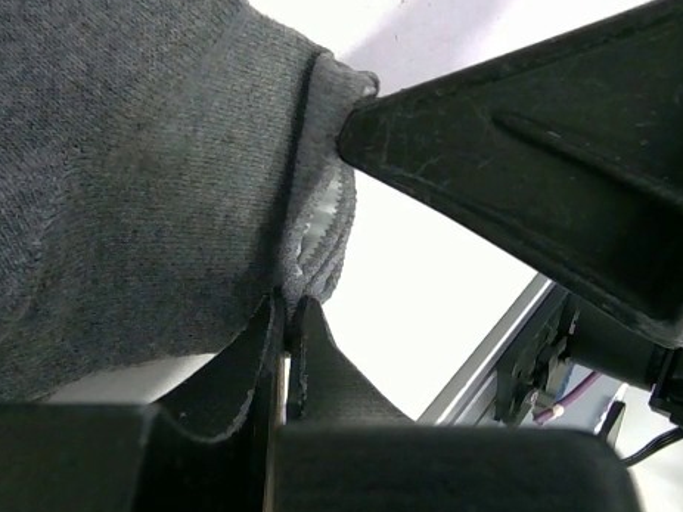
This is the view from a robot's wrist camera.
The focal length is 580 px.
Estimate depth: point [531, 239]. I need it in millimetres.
120 millimetres

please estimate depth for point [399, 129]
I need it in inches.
5.0 inches

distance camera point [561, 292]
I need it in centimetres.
38.9 centimetres

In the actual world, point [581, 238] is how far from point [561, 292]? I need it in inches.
11.4 inches

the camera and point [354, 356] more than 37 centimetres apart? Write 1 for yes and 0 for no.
0

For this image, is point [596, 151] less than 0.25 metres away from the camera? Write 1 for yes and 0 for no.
1

